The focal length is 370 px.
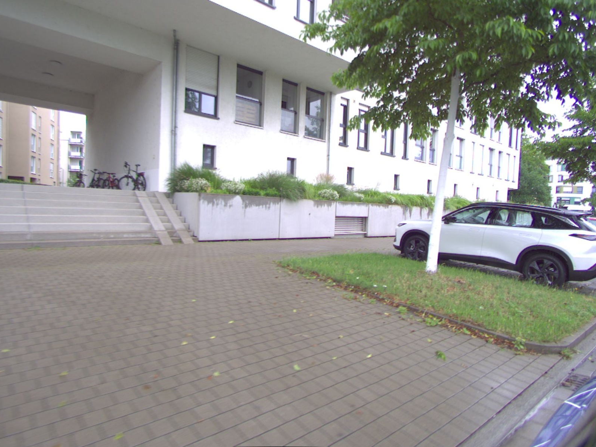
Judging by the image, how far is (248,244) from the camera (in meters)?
10.5

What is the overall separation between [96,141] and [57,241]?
12380 mm

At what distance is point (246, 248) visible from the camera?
31.1 feet

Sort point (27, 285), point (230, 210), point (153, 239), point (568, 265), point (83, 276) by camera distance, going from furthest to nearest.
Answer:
1. point (230, 210)
2. point (153, 239)
3. point (568, 265)
4. point (83, 276)
5. point (27, 285)

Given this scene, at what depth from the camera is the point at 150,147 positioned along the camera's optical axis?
42.3 feet

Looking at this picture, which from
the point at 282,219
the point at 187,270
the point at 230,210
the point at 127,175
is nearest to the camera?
the point at 187,270

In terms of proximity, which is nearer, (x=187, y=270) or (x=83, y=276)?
(x=83, y=276)

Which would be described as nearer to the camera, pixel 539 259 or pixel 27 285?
pixel 27 285

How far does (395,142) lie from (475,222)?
1388cm

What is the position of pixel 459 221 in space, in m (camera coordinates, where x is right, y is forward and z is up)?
(3.83, 9.02, 0.05)

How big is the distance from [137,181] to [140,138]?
177cm

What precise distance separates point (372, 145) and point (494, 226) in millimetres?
12540

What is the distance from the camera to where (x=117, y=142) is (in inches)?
617

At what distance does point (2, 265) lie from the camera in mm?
5831

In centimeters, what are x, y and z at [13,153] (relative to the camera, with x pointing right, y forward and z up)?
(-3734, 4653, 880)

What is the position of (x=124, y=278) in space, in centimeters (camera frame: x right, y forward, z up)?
(-267, 558, -82)

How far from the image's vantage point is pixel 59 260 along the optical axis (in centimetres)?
650

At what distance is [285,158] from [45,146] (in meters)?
54.4

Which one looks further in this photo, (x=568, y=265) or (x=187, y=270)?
(x=568, y=265)

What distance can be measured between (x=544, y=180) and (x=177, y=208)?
6366 centimetres

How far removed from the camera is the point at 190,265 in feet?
22.1

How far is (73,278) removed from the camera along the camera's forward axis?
17.6 feet

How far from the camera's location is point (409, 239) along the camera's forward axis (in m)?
9.81
